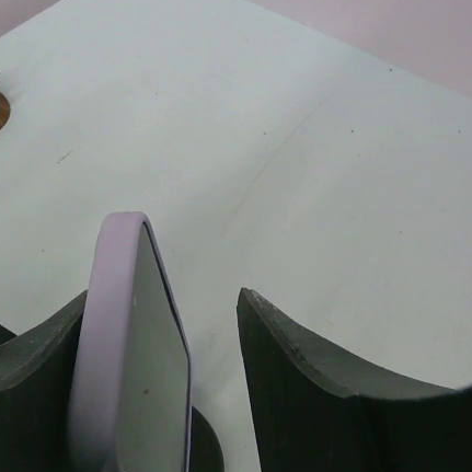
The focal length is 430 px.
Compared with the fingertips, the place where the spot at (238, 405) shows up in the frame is lower.
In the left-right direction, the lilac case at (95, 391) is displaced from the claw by 0.6 inches to the left.
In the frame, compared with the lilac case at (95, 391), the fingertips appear higher.
